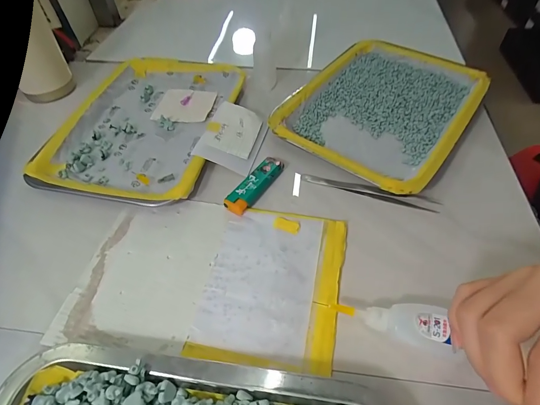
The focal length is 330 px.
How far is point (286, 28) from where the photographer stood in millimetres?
1072

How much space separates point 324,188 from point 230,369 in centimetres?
19.1

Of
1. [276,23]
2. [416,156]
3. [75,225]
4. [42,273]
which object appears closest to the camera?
[42,273]

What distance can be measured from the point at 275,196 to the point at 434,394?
0.663ft

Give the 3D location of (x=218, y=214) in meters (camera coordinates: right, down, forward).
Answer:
(-0.050, 0.012, 0.321)

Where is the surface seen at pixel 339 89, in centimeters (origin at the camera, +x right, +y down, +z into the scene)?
(9.1, -14.9, 43.5)

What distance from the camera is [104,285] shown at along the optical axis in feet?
0.916

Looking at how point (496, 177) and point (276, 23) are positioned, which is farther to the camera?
point (276, 23)

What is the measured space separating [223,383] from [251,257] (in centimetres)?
10.1

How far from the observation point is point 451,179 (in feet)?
1.143

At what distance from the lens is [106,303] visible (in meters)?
0.269

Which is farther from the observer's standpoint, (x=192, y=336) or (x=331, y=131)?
(x=331, y=131)

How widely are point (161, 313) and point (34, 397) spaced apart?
9.0cm

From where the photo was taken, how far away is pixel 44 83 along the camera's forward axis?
1.463 feet

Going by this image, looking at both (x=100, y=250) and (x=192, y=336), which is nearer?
(x=192, y=336)

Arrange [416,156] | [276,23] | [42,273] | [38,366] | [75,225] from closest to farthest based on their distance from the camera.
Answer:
1. [38,366]
2. [42,273]
3. [75,225]
4. [416,156]
5. [276,23]

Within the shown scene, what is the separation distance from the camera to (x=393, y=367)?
0.233m

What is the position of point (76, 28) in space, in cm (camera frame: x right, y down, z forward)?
(-33.5, -30.2, 57.4)

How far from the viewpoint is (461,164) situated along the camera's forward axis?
0.359 m

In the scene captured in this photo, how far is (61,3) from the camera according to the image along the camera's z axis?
0.532 meters

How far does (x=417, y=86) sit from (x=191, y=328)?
40.2cm

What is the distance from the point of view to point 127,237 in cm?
30.8

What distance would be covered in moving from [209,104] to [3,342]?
1.061 feet
